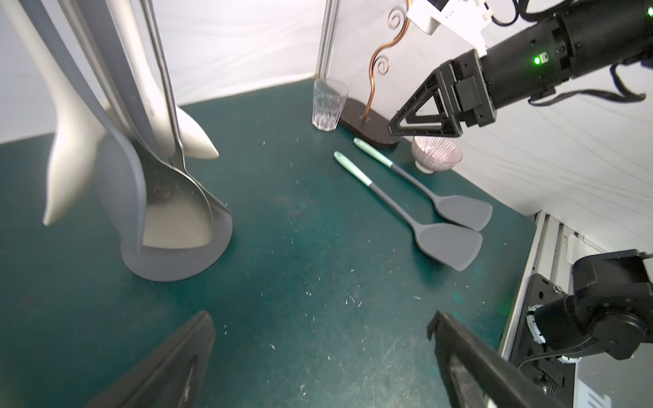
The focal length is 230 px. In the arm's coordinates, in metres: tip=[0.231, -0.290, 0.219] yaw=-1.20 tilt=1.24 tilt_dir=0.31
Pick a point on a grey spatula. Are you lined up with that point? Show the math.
Grey spatula: pixel (450, 242)
Spot straight below the gripper: (286, 390)
Offset right in the picture ≈ 0.245 m
Offset up in the picture ≈ 0.180 m
Picture right, in the arm's axes = (cos(yaw), sin(yaw)) = (cos(-1.20), sin(-1.20)) = (0.362, -0.932)
Picture up, in the arm's axes = (-sin(yaw), cos(yaw)) = (0.932, 0.362)
Move = offset right · picture right + offset up · picture up = 0.245 · (0.362, -0.932) + 0.180 · (0.932, 0.362) = (0.256, -0.163) m
Target = tip + move = (0.231, -0.290) + (0.256, -0.163) = (0.487, -0.453) m
Distance to move = √(0.256² + (-0.163)²) = 0.303 m
Lined up (within 0.02 m)? 0.303 ≥ 0.02, so no
